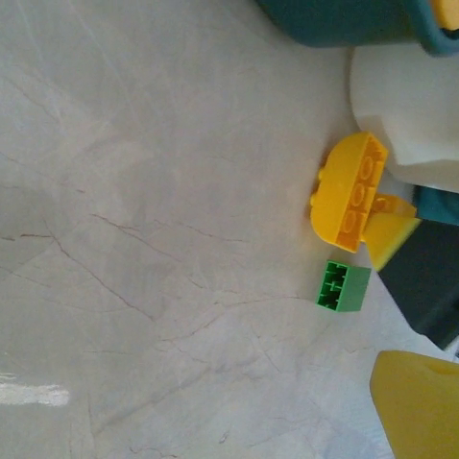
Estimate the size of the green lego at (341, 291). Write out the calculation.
True size ≈ 3.1 cm
Edge pixels: (337, 311), (348, 265)
Size in pixels = √((348 - 337)² + (311 - 265)²) = 47 px
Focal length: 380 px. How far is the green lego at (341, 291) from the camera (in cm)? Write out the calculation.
Distance = focal length × true size / size in pixels = 380 × 3.1 / 47 = 25.1 cm
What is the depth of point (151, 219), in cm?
14.7
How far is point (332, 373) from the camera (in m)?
0.299
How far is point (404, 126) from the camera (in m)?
0.201
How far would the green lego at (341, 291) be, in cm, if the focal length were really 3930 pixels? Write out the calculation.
Distance = focal length × true size / size in pixels = 3930 × 3.1 / 47 = 259.2 cm
